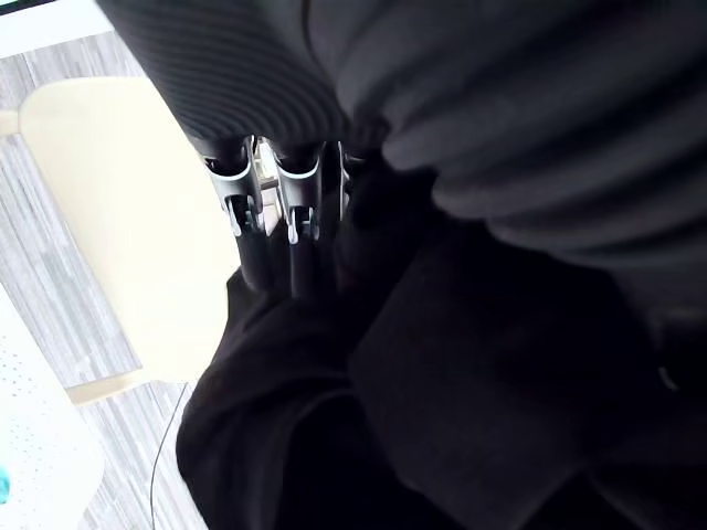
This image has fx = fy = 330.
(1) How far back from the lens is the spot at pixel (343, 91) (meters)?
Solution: 0.066 meters
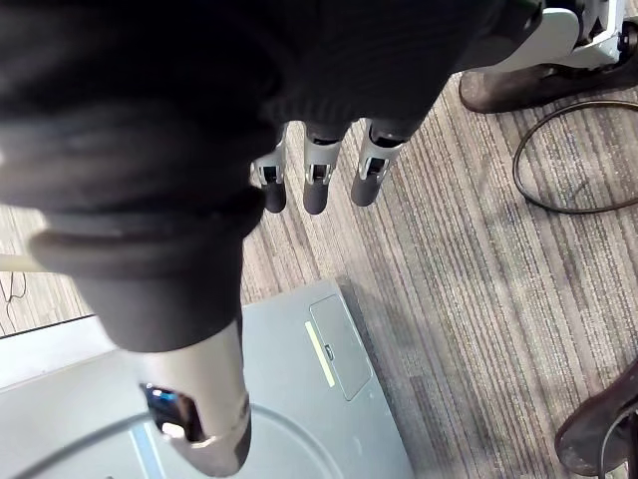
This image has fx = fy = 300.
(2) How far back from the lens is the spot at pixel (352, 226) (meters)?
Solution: 0.498 meters
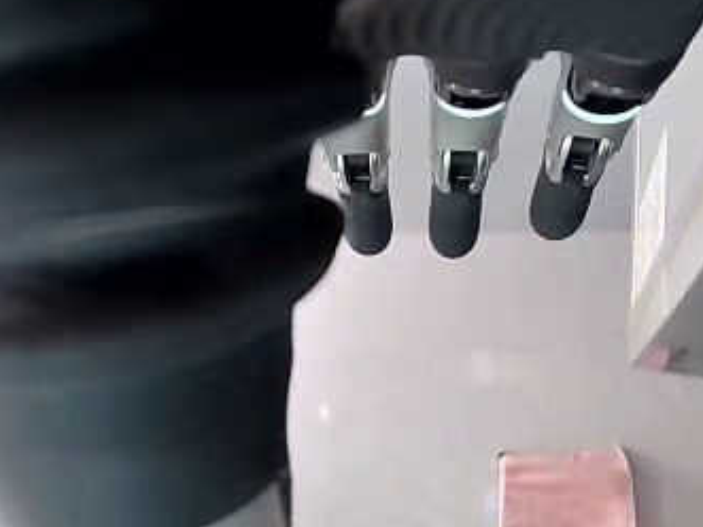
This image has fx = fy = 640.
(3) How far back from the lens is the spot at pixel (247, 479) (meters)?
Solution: 0.068 meters
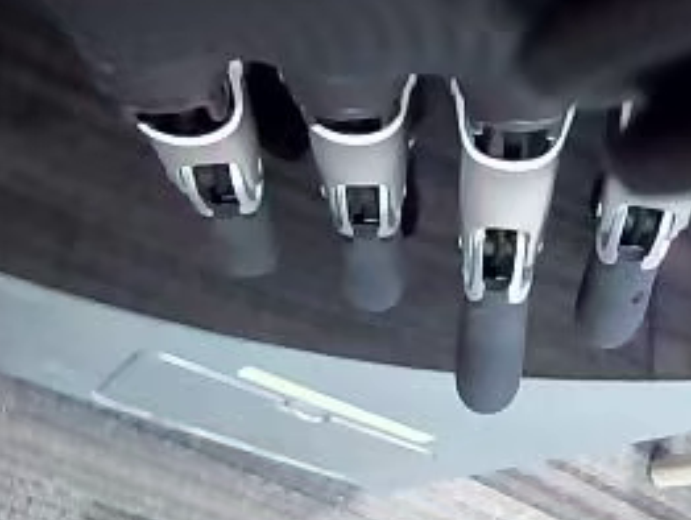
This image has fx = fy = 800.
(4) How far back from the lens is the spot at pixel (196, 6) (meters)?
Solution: 0.095 meters
